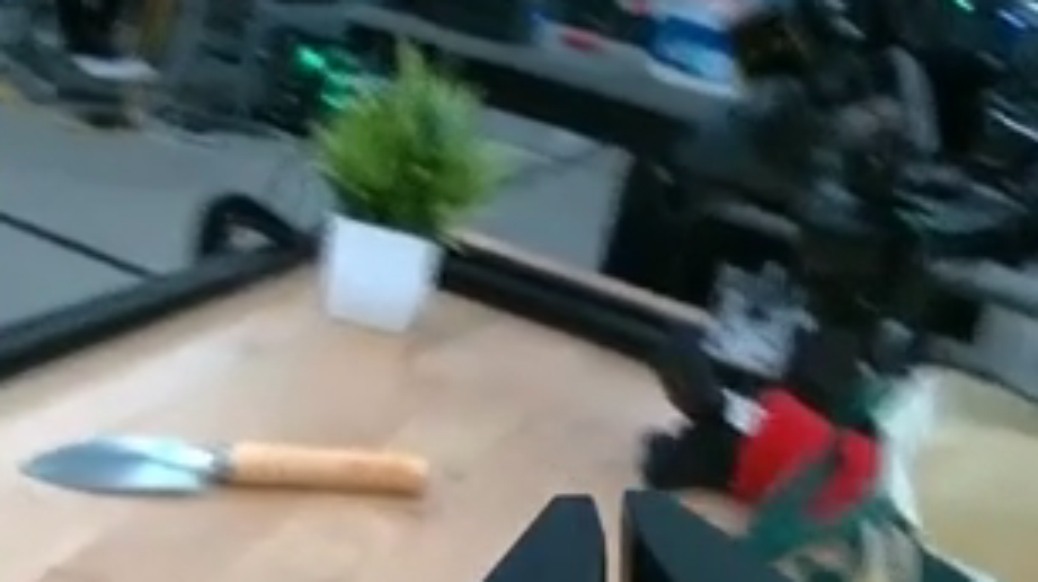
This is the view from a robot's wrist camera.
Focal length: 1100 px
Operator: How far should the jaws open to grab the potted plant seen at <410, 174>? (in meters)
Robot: 0.098m
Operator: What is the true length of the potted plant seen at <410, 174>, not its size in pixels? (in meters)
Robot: 0.156m
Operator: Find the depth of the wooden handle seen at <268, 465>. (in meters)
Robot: 0.483m
